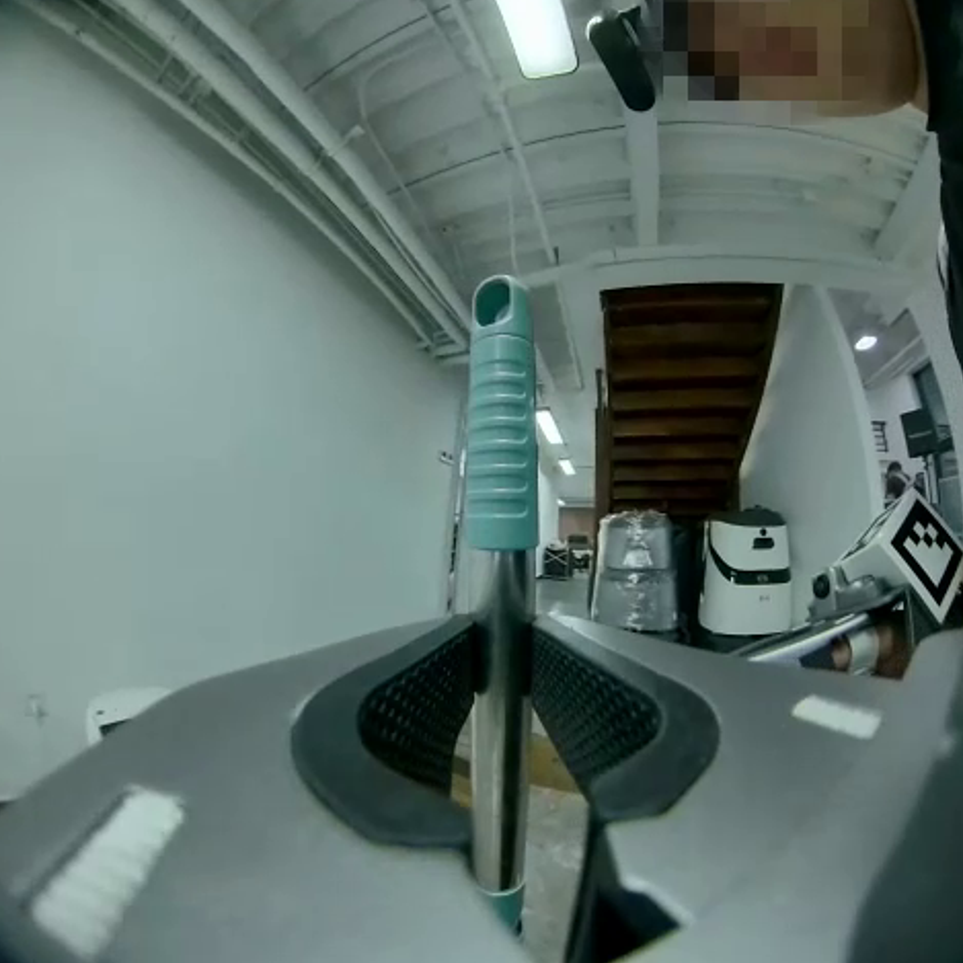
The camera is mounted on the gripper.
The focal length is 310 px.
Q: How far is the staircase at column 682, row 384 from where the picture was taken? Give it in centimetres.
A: 214.1 centimetres
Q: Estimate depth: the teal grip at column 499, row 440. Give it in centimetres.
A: 9.7 centimetres
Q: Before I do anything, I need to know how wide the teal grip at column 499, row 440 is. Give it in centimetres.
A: 2.1 centimetres
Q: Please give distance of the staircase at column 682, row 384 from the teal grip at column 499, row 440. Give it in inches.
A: 101.1 inches
